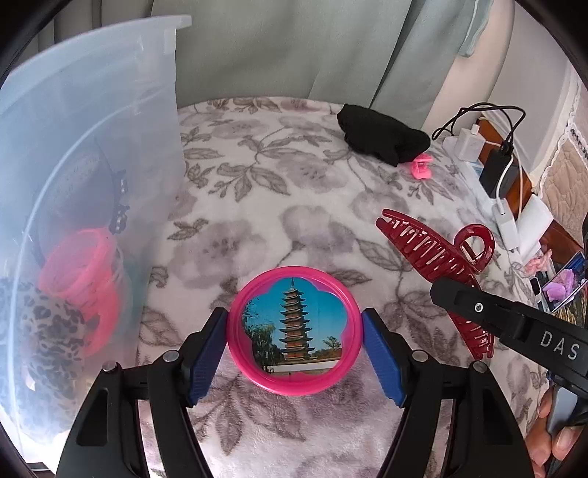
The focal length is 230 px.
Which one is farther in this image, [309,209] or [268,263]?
[309,209]

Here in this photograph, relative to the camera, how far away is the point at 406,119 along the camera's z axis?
0.337 metres

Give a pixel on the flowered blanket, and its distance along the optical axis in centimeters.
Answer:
(279,206), 19.5 centimeters

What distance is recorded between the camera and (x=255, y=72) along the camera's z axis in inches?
10.47

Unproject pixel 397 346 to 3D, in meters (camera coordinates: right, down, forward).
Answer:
(0.043, 0.038, 0.080)

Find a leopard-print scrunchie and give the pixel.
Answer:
(48, 342)

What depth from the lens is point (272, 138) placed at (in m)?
0.256

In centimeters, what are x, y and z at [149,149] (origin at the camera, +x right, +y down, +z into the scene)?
(-10.2, -7.4, 12.5)

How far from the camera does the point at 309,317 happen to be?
0.114 meters

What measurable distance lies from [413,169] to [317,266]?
0.198 metres

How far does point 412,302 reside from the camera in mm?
157

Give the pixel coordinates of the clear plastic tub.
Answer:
(92, 154)

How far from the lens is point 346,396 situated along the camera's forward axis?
0.119m

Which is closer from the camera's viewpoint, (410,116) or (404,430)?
(404,430)

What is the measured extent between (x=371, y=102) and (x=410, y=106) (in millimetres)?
81

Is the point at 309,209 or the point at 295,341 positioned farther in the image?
the point at 309,209

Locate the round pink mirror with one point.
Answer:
[295,331]

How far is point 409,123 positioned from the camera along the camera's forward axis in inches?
13.65

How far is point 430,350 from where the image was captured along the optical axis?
0.136 m

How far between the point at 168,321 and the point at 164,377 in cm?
8.3

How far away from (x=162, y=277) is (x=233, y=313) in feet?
0.253
